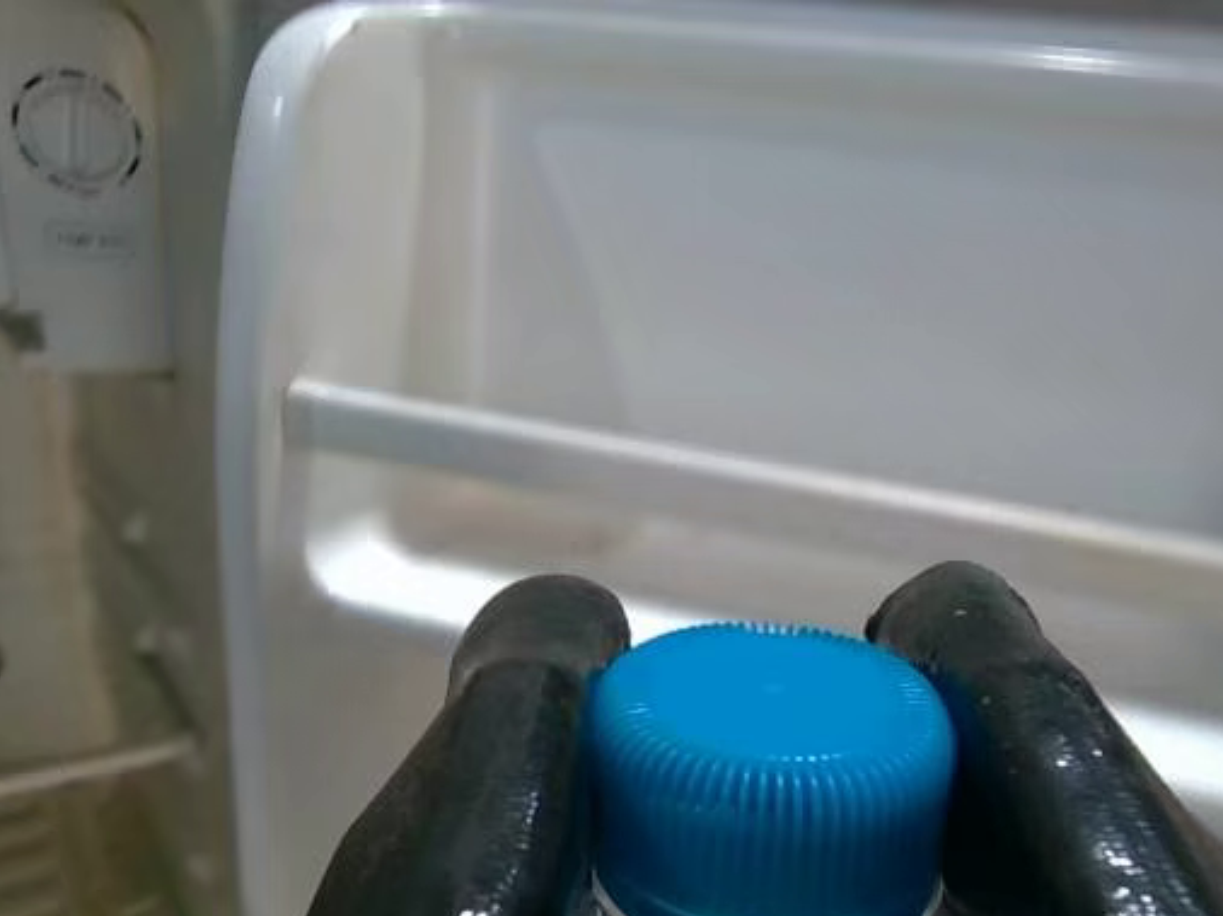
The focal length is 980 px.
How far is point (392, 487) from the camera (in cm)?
24.1
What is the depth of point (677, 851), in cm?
6.7
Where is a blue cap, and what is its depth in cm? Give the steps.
Position in the image: (769, 762)
Edge pixels: (596, 787), (946, 806)
Span in the image = √((946 - 596)² + (806 - 787)²) = 351 px
Physical span ≈ 2.5 cm
Distance from the camera = focal length × physical span / span in the image = 980 × 2.5 / 351 = 7.0 cm
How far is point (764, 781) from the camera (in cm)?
6.5
